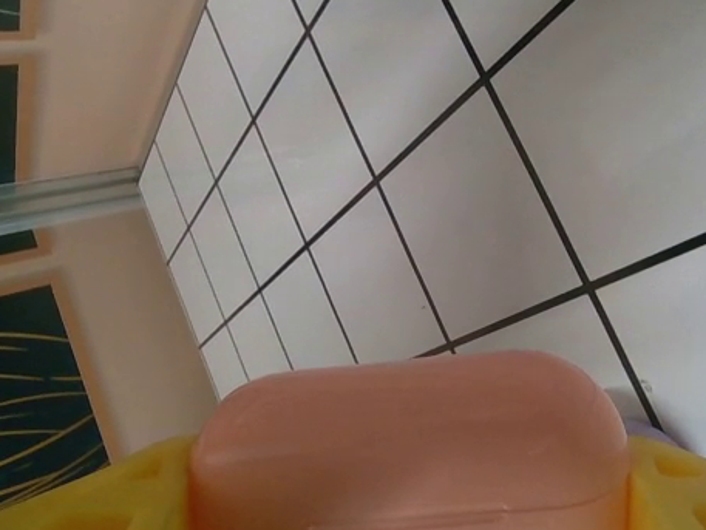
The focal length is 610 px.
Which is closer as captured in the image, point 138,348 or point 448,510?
point 448,510

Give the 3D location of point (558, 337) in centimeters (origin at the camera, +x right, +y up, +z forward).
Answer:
(9.1, -3.2, 26.5)

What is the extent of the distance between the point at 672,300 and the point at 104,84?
1.727ft

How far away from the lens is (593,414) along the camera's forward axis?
2.96 inches

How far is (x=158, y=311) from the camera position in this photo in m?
0.732

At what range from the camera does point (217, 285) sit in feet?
1.921

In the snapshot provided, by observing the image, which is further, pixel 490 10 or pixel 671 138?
pixel 490 10

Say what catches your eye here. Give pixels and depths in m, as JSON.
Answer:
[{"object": "case", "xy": [414, 476], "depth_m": 0.074}]

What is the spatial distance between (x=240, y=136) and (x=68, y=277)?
35.4cm

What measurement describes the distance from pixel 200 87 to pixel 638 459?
1.588 ft

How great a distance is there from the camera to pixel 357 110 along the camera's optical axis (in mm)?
340

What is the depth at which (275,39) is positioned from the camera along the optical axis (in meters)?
0.391

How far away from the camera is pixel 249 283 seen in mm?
524

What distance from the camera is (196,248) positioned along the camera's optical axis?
1.978 feet

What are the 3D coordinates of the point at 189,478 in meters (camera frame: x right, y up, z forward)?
(-0.022, -0.028, 0.083)

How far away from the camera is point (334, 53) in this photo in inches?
13.55

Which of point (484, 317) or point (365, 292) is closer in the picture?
point (484, 317)
